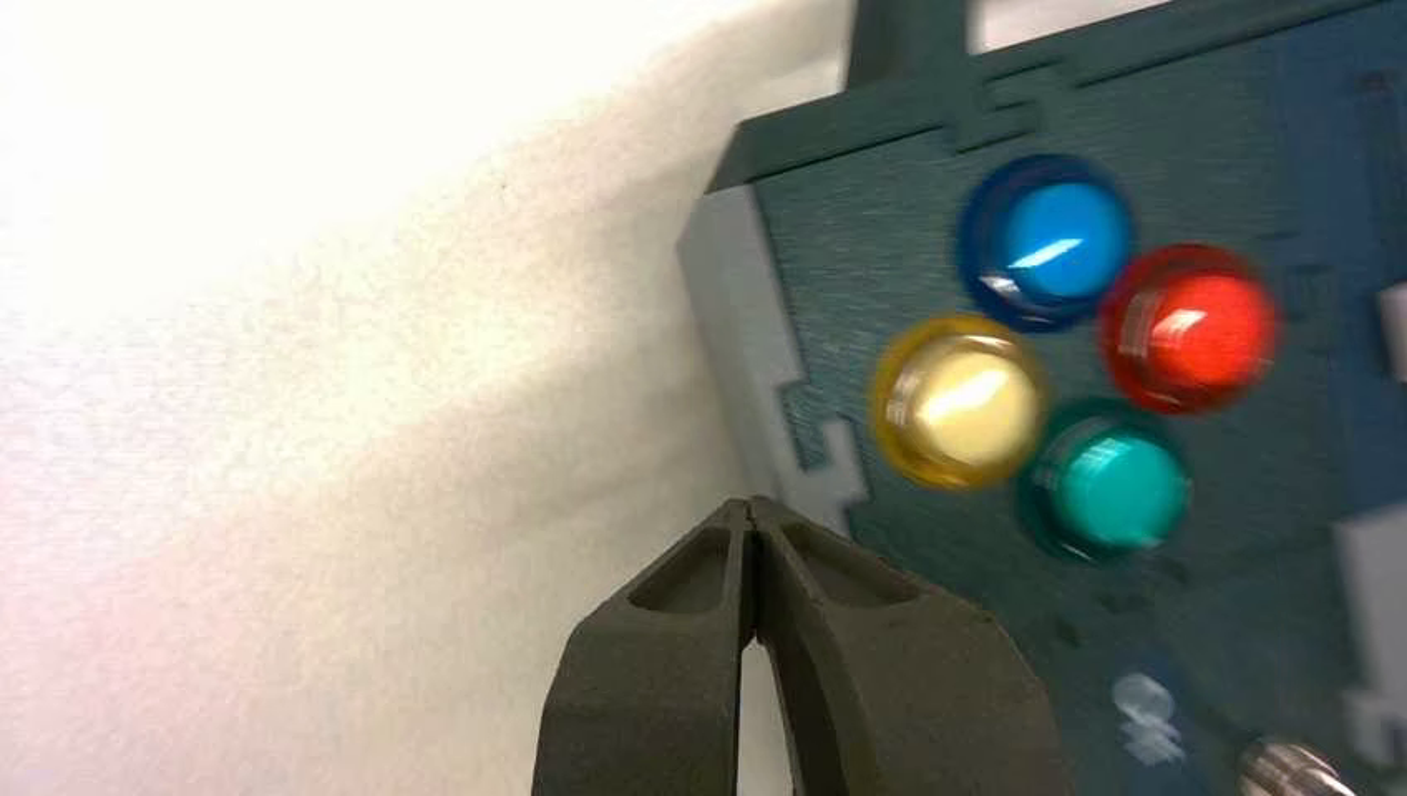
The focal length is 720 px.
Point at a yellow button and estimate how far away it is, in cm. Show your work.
Position in the image: (959, 400)
Opposite edges: (868, 412), (1044, 392)
Apparent size = √((1044 - 868)² + (412 - 392)²) = 177 px
Actual size ≈ 3.4 cm
Distance from the camera = focal length × actual size / apparent size = 720 × 3.4 / 177 = 13.8 cm
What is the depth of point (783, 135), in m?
0.134
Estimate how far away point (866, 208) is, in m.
0.136
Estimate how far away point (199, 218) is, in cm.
19.6
